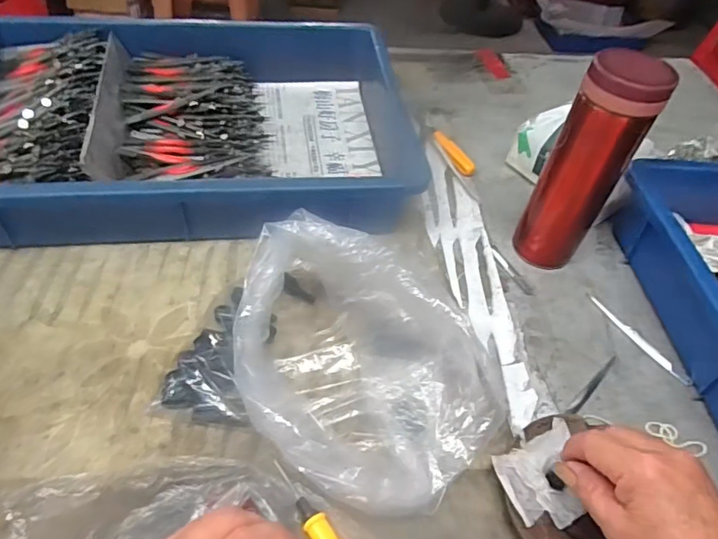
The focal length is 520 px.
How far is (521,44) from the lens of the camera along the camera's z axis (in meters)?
2.334

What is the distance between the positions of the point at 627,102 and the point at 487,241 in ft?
0.551

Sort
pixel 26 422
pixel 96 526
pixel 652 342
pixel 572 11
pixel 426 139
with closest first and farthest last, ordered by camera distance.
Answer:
pixel 96 526 < pixel 26 422 < pixel 652 342 < pixel 426 139 < pixel 572 11

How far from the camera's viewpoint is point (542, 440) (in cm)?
37.2

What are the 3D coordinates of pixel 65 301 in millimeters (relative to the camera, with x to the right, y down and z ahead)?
(-242, 27, 419)

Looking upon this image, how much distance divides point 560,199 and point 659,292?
0.120 m

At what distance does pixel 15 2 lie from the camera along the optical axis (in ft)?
5.256

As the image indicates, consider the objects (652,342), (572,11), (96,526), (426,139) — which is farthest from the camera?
(572,11)

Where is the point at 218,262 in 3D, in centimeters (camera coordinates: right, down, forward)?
(-12.8, -0.6, 46.7)

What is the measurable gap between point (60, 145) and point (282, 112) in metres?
0.258

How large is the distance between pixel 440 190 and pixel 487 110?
180mm

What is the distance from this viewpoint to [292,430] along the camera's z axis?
31.0 cm

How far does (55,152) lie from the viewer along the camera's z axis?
0.424 metres

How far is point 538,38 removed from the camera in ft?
7.524

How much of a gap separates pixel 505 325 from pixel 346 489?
0.710 feet

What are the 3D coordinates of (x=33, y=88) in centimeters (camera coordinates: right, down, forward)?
(-30.1, -16.7, 47.5)

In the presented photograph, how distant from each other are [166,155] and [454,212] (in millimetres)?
284

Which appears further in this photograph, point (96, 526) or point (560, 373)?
point (560, 373)

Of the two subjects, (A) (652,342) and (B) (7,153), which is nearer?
(B) (7,153)

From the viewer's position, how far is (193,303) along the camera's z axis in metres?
0.434

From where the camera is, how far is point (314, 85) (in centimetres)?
65.9

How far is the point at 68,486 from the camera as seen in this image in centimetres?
29.7

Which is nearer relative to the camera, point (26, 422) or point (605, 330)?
point (26, 422)
